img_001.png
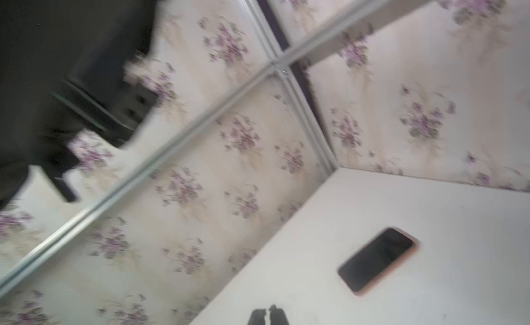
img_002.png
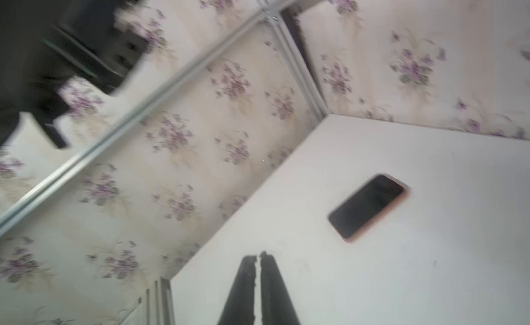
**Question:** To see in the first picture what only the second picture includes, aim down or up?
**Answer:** down

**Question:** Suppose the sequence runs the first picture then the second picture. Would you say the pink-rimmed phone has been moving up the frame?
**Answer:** yes

